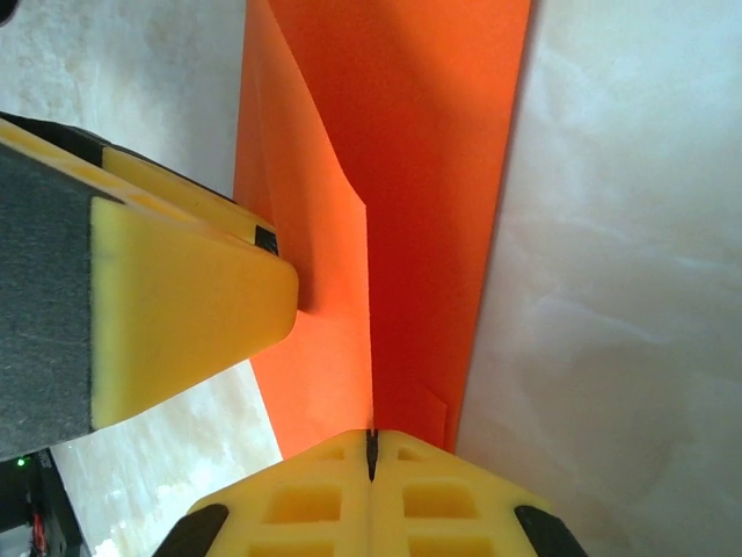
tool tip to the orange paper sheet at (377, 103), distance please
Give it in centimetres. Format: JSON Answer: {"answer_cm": 7.7}
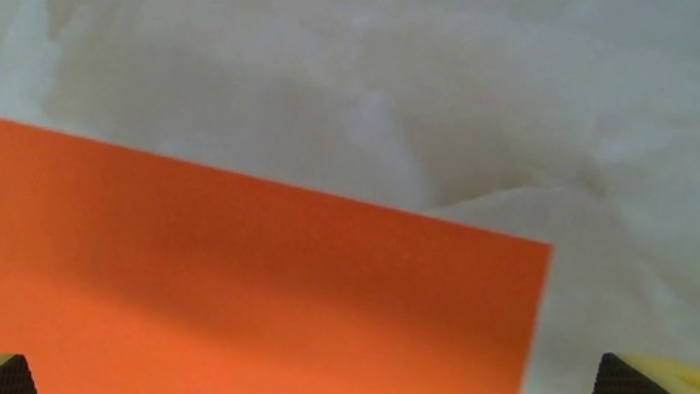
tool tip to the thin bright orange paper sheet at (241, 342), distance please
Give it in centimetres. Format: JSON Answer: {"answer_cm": 3.3}
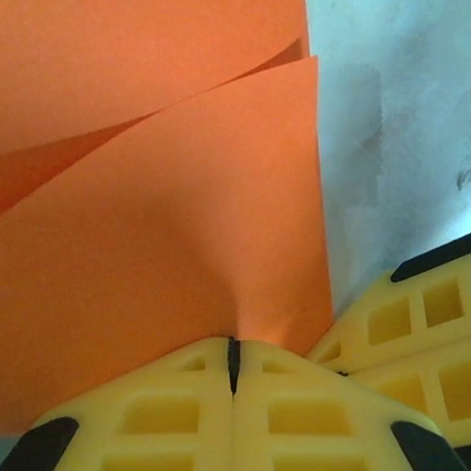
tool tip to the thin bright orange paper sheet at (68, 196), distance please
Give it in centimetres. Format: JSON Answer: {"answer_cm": 5.0}
